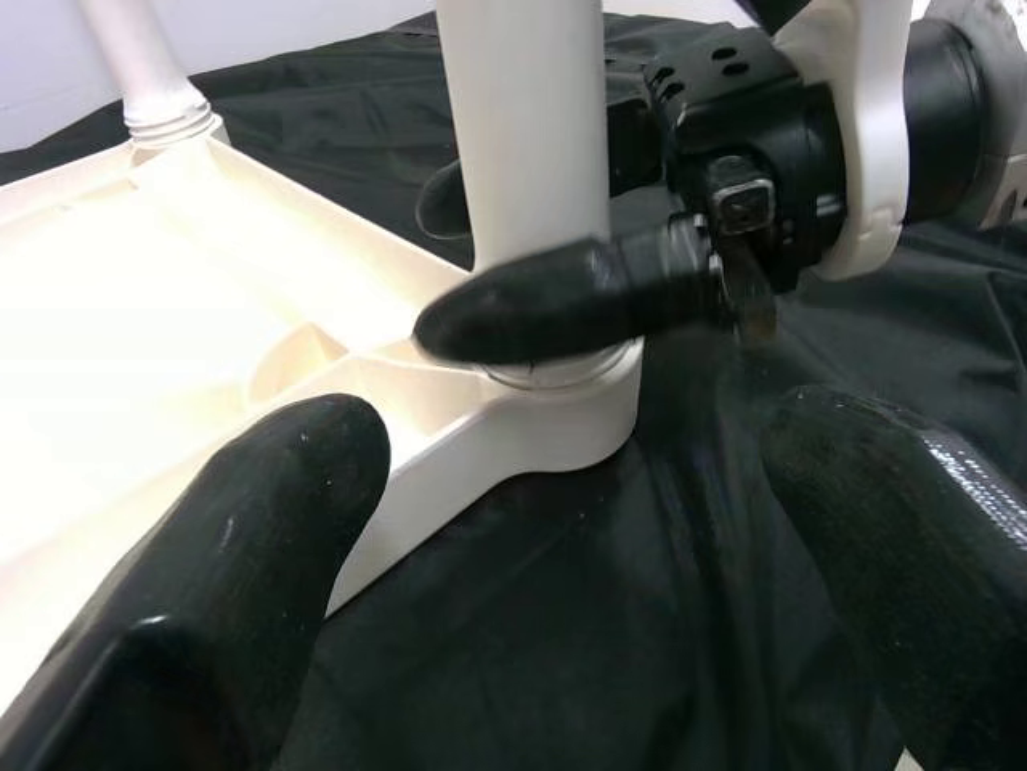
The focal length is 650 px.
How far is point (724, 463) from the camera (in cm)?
20.1
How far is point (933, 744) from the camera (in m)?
0.07
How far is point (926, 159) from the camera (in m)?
0.14
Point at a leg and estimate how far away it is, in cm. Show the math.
Pixel: (522, 159)
Opposite edges: (457, 136), (606, 129)
Size in pixels = sqrt((606 - 457)**2 + (136 - 129)**2) = 149 px
Real size ~ 3.5 cm
Distance from the camera = focal length * real size / size in pixels = 650 * 3.5 / 149 = 15.3 cm
